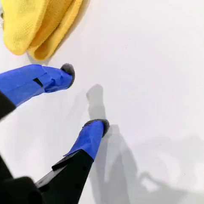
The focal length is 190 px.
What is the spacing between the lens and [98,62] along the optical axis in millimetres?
173

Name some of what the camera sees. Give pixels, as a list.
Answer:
- towel [34,26]

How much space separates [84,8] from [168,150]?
0.149 m

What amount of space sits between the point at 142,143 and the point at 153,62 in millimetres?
60

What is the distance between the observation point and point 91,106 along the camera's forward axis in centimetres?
17.5

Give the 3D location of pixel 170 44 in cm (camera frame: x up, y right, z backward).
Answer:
(4.1, 4.8, -13.3)

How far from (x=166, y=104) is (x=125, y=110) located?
0.115 feet

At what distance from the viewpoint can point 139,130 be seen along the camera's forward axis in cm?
14.5

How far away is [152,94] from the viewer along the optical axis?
0.455 feet

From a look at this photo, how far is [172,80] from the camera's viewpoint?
130 mm

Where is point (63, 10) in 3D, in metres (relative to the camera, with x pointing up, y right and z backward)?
(0.090, -0.037, -0.192)

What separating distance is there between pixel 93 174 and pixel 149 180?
0.054 m

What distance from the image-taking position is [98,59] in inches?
6.80

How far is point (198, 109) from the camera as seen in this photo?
0.120 metres

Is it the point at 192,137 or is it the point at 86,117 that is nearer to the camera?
the point at 192,137

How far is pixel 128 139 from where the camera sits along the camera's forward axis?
0.151 metres
